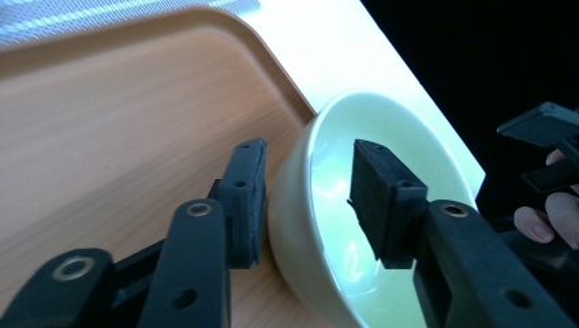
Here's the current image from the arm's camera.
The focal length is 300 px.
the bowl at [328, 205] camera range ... 0.187 m.
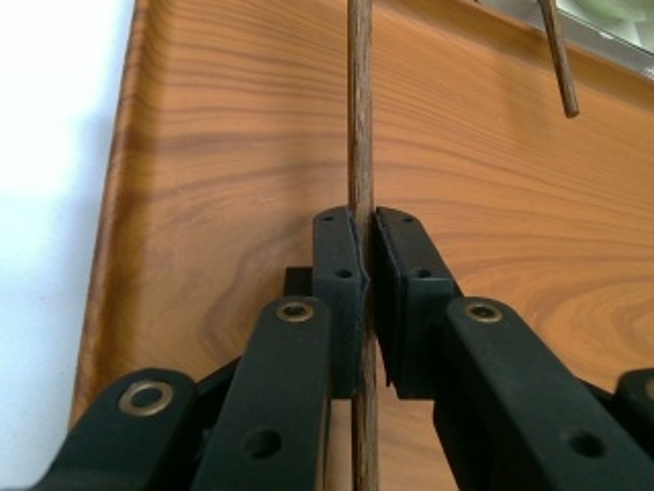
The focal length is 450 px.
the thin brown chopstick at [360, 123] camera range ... 0.108 m.
